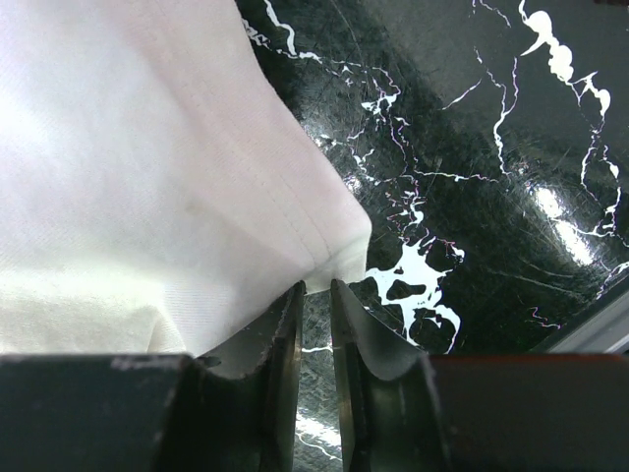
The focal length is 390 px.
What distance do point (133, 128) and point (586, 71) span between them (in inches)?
6.00

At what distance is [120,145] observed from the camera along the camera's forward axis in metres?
0.100

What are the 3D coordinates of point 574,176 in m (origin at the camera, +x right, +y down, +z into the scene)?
(0.105, -0.026, 0.157)

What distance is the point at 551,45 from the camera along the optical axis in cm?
13.0

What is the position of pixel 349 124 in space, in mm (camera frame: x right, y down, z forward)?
(10, -38, 128)

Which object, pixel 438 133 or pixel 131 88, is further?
pixel 438 133

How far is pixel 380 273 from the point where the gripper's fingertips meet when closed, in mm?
29

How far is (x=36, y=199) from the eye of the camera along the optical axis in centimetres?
9.9

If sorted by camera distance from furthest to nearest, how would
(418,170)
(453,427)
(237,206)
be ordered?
(418,170)
(237,206)
(453,427)

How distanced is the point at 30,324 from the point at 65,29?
3.15 inches

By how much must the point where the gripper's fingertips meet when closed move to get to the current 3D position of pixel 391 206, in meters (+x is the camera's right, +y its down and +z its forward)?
(0.029, -0.032, -0.004)

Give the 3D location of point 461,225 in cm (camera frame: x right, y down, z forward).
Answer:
(5.8, -0.6, 15.6)

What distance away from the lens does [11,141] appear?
3.70 inches

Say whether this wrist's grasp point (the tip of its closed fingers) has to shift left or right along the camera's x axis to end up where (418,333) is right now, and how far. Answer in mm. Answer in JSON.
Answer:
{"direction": "right", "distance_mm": 48}

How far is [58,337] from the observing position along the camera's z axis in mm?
113

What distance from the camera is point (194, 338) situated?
0.125m

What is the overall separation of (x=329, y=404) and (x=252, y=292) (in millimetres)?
92

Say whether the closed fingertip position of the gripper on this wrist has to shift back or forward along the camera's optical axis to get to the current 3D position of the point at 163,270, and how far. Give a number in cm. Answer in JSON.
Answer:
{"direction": "back", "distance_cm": 3.4}

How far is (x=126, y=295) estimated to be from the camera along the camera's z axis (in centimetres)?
11.8

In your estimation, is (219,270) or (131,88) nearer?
(131,88)

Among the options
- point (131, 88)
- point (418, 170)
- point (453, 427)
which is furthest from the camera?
point (418, 170)

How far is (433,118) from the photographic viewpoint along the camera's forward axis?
13.3 centimetres

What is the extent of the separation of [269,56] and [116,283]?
0.269ft

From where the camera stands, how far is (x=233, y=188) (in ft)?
0.380

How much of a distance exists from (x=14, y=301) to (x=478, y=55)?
160 millimetres

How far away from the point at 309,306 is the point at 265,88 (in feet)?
0.281

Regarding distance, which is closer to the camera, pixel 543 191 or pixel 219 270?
pixel 219 270
